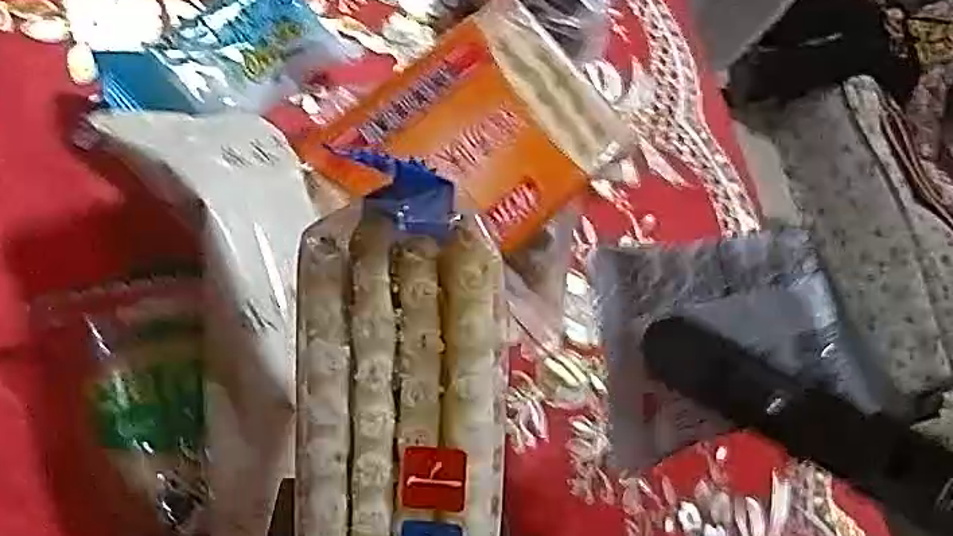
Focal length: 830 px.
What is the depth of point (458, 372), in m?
0.079
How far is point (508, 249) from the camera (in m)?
0.220
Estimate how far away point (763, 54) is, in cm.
214.2
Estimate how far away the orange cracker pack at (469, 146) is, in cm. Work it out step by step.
Actual size ≈ 5.9 cm
Edge pixels: (401, 68), (545, 232)
Size in pixels = √((545 − 401)² + (232 − 68)²) = 218 px
Distance from the camera = focal length × actual size ÷ size in pixels = 830 × 5.9 ÷ 218 = 22.5 cm
